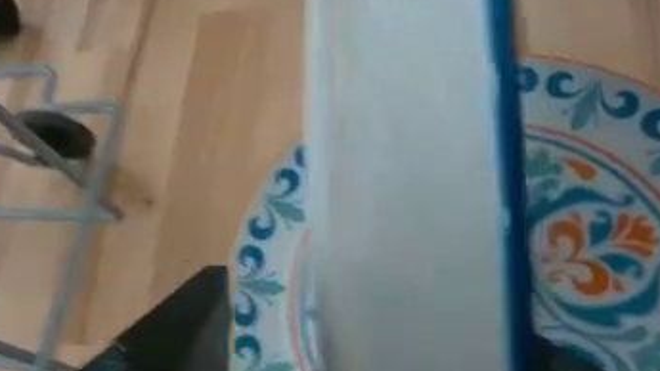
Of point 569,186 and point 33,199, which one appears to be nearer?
point 569,186

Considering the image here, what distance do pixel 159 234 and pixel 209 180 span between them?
0.120 ft

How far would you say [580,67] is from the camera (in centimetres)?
27.8

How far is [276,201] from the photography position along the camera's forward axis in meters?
0.27

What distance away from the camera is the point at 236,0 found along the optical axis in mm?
364

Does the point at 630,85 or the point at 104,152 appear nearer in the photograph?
the point at 630,85

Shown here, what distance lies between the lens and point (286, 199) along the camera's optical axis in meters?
0.27

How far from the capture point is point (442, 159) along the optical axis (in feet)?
0.22

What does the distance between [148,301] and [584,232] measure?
0.626 feet

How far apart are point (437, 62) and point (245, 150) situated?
0.25 metres

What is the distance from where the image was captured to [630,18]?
11.64 inches

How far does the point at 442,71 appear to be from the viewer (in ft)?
0.22

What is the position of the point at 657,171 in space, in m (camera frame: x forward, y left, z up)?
(0.251, -0.123, 0.005)

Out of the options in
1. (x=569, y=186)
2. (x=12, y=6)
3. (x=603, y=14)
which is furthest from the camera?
(x=12, y=6)

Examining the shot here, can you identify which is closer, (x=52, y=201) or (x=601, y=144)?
(x=601, y=144)

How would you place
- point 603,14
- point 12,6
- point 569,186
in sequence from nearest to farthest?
point 569,186, point 603,14, point 12,6

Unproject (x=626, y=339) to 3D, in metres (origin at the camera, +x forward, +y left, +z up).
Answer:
(0.229, -0.102, -0.054)

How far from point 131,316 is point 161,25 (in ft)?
0.59

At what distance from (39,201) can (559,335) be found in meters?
0.27

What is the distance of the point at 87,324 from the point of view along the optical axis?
0.949 ft

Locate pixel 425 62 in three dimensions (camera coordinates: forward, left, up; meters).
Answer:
(0.069, -0.010, 0.013)

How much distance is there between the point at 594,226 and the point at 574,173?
0.02 metres

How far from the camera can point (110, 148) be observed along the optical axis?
0.34 m
